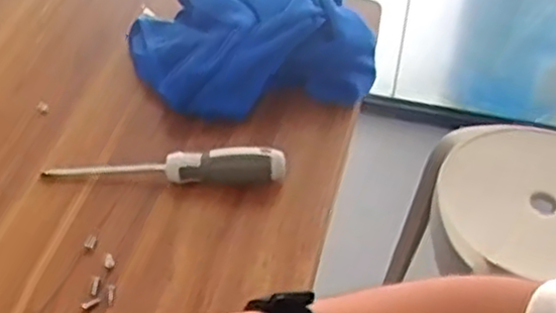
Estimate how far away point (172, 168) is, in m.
0.541
